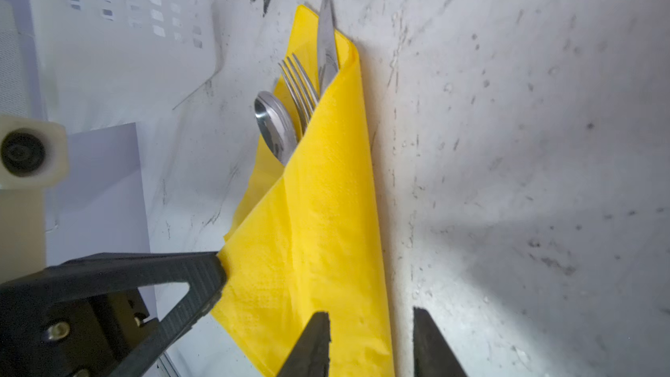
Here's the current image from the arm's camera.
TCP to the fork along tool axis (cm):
10
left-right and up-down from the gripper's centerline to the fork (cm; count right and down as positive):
-3, -5
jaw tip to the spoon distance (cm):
12
